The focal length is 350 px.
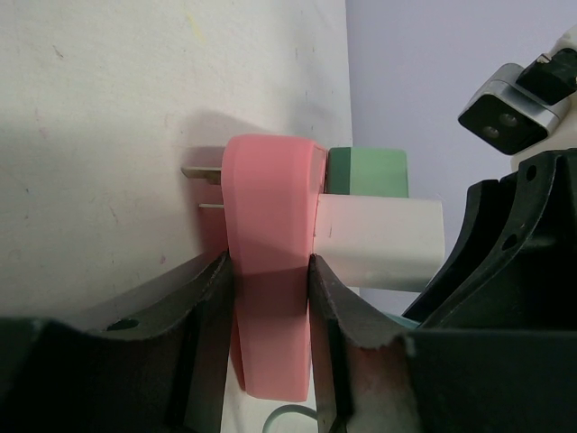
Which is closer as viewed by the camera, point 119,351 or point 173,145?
point 119,351

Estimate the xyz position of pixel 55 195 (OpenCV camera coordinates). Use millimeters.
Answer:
(-57, -6, 86)

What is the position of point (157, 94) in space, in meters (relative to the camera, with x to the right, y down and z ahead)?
(-0.045, -0.043, 0.122)

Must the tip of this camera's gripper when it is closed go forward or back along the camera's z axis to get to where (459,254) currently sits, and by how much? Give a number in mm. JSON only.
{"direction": "forward", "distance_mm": 47}

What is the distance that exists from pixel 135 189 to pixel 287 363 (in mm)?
103

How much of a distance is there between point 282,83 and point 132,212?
0.566 feet

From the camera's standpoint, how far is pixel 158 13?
12.3 cm

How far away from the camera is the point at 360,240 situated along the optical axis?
5.90 inches

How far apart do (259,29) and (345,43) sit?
35.1 centimetres

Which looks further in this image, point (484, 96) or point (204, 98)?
point (484, 96)

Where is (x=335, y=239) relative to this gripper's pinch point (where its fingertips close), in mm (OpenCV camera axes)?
(26, -9, 0)

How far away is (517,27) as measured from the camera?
0.521m

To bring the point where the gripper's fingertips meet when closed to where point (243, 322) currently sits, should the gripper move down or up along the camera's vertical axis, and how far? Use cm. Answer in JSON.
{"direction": "down", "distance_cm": 2.7}

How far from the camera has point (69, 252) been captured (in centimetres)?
8.9

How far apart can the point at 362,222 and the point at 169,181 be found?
0.081m

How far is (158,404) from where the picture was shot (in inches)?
2.47

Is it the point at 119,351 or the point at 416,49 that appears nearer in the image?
the point at 119,351

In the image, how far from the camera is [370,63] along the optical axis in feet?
1.960

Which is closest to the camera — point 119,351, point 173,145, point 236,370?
point 119,351

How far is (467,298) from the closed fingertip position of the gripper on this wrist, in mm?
86

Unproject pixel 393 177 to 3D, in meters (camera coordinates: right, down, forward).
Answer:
(0.059, -0.023, 0.196)

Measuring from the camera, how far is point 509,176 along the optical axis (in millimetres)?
193

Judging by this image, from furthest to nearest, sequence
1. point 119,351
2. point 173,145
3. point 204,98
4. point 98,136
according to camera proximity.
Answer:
point 204,98 > point 173,145 > point 98,136 > point 119,351

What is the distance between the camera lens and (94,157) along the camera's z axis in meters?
0.097

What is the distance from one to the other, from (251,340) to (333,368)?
97mm

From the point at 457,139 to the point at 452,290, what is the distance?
18.20 inches

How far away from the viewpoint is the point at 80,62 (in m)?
0.093
